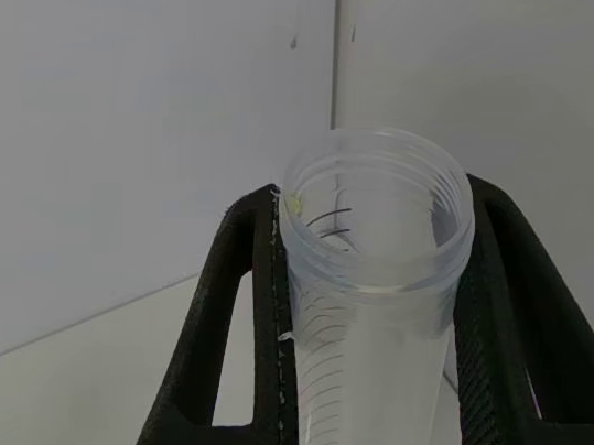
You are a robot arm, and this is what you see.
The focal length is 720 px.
The distance from the camera to the surface at (68, 191) is 11.1 inches.
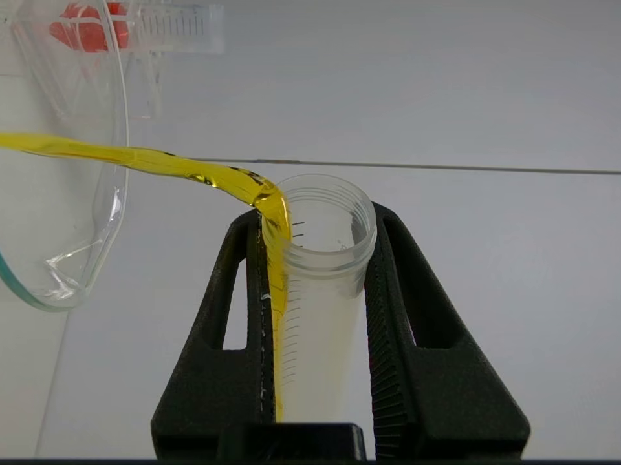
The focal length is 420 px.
The distance from the camera to the tube at pixel (315, 322) is 6.5 inches.
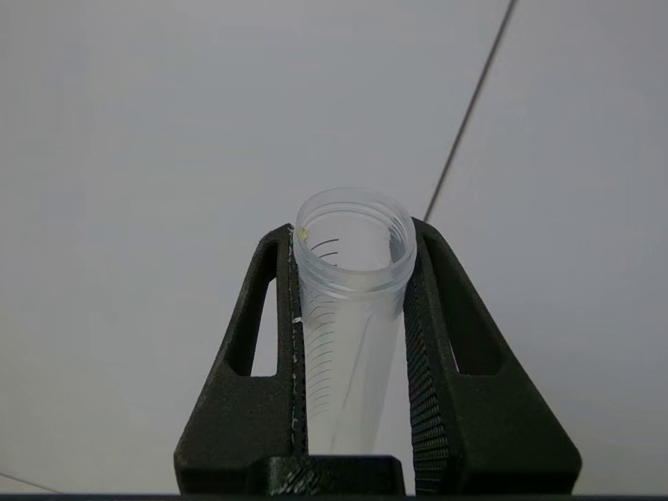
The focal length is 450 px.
The distance from the camera to the surface at (605, 370) is 14.5 inches.
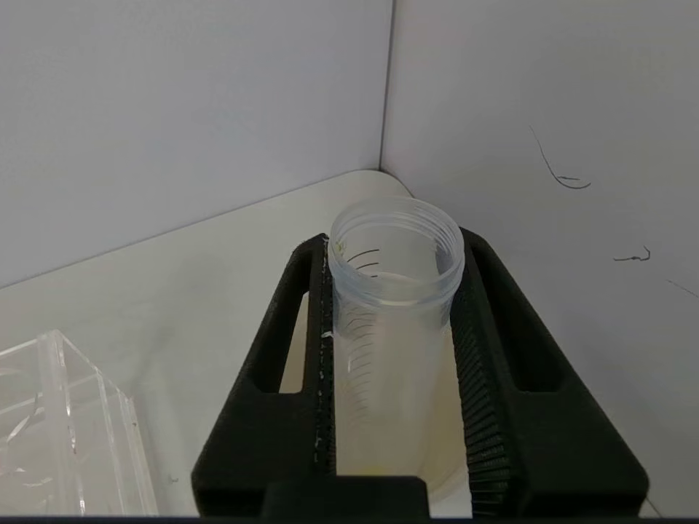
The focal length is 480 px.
The distance from the camera to the empty test tube at pixel (395, 291) is 4.1 inches.
